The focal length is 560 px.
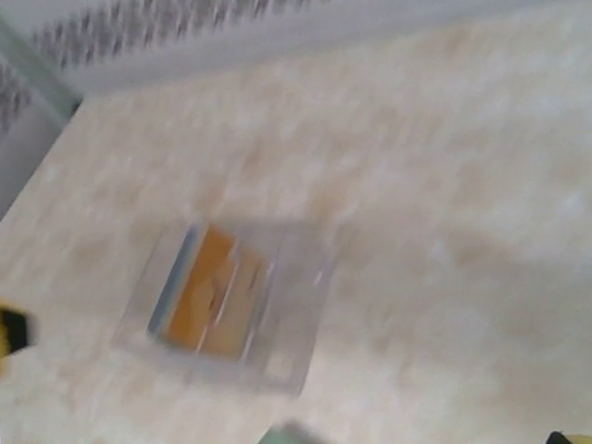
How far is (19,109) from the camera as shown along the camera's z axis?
81.9cm

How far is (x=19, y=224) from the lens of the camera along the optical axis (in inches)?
26.96

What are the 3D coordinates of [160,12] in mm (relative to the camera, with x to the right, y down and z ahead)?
(-165, -254, 684)

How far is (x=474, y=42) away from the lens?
50.1cm

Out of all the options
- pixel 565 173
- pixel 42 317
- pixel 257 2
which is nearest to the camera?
pixel 565 173

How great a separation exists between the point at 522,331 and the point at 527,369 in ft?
0.075

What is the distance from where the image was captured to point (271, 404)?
0.366 meters

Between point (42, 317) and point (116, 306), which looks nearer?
point (116, 306)

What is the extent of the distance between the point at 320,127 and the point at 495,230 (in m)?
0.208

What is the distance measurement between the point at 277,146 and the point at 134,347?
226 millimetres

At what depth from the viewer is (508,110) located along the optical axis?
1.424ft

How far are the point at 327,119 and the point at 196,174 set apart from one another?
0.145 meters

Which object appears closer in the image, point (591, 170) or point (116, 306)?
point (591, 170)

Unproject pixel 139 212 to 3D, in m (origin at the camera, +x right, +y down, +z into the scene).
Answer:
(-0.163, -0.010, 0.576)

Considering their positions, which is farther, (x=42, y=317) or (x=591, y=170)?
(x=42, y=317)

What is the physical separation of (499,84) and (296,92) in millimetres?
204

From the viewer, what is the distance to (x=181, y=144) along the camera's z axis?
0.621 metres

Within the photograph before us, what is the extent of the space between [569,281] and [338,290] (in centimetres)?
14.6

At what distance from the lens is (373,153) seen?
47.3 centimetres

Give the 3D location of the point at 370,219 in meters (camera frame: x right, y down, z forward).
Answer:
(0.055, -0.002, 0.428)

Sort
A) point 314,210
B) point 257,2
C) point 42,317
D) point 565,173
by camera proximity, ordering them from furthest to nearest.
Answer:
point 257,2
point 42,317
point 314,210
point 565,173

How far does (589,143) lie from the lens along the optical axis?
1.261 ft

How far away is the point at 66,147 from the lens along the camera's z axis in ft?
2.488
